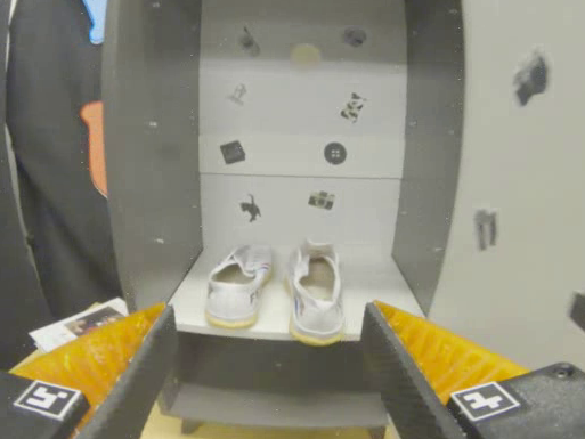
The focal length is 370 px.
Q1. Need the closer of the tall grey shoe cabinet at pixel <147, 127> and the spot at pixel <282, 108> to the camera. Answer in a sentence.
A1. I'd say the tall grey shoe cabinet at pixel <147, 127>.

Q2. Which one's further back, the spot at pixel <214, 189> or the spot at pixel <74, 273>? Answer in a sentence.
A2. The spot at pixel <74, 273> is further.

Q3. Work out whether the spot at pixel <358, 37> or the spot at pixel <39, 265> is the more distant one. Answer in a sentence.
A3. It would be the spot at pixel <39, 265>.

